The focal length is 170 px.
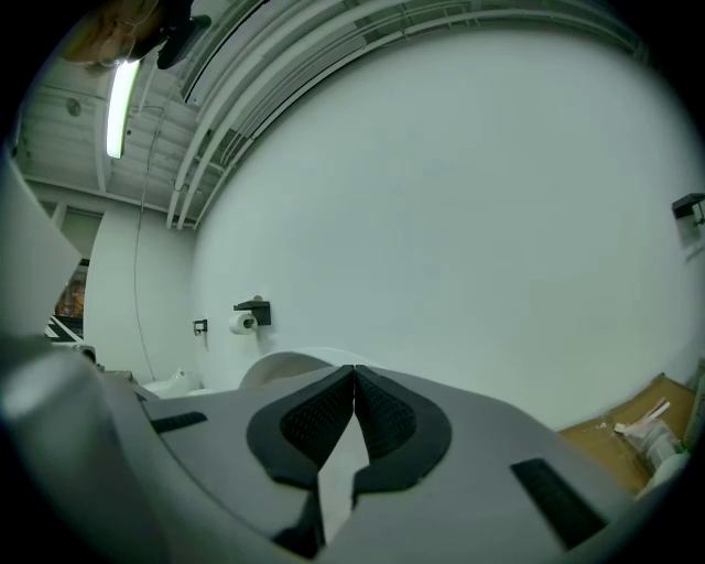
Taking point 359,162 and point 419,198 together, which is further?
point 359,162

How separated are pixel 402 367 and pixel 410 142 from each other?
621 mm

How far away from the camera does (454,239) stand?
1.073 ft

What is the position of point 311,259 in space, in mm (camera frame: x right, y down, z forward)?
(-143, -78, 538)

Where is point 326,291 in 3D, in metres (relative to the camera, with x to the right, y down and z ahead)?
(-0.082, 0.025, 0.491)

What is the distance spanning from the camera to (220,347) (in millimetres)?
936

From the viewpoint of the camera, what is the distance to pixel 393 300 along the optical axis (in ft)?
1.26

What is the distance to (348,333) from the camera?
439mm

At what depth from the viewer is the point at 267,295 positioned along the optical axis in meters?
0.66

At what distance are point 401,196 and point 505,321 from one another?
1.237ft

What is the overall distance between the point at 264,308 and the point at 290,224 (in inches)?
14.17

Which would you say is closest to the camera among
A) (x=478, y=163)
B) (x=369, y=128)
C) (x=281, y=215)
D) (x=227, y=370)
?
(x=478, y=163)

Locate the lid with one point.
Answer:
(289,366)

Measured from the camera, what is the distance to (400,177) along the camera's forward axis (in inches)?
15.94

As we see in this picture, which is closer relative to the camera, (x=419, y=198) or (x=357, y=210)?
(x=419, y=198)

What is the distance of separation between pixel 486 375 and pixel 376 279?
1.088 ft

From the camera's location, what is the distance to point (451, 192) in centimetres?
33.5

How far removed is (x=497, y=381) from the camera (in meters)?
0.25
